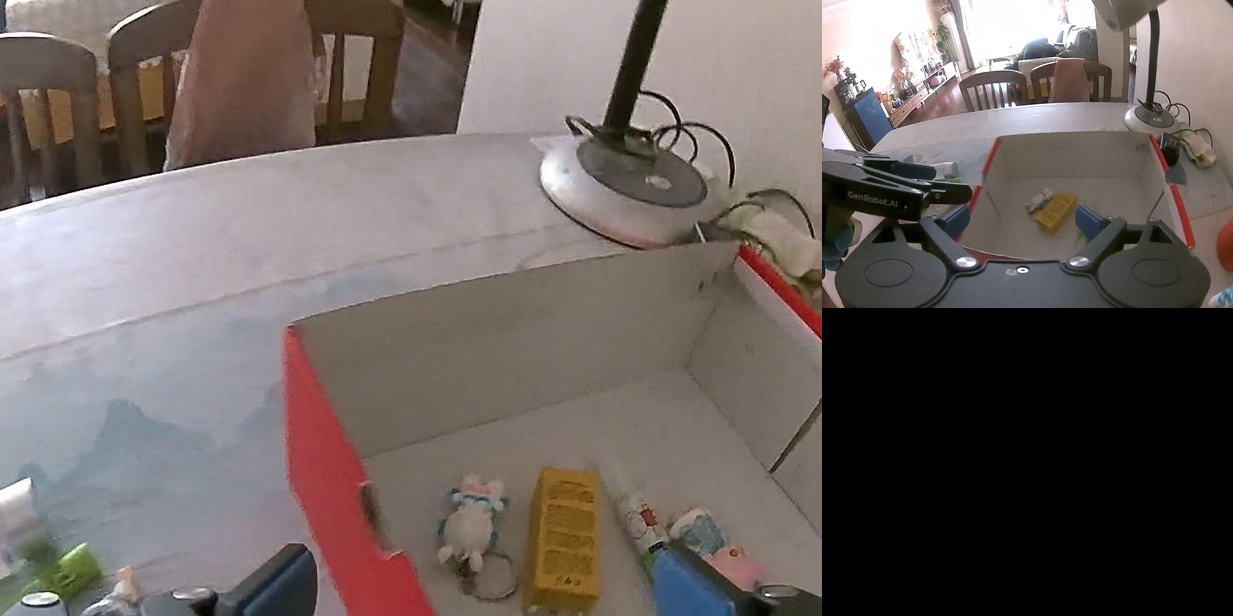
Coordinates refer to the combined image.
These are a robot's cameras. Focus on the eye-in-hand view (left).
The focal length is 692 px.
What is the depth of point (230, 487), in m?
0.339
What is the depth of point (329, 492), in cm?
27.1
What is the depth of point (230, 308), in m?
0.426
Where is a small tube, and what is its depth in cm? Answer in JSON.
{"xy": [637, 519], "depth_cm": 35.0}
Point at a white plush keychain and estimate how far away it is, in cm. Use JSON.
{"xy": [476, 526], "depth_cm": 32.9}
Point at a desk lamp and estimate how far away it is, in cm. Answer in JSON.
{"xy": [624, 184], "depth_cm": 57.5}
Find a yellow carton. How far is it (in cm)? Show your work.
Location: (565, 553)
Endpoints: (528, 539), (600, 546)
Span in the image = sqrt((600 - 528)^2 + (546 - 539)^2) = 72 px
True span ≈ 3.4 cm
Distance from the camera = focal length * true span / span in the image = 692 * 3.4 / 72 = 32.7 cm
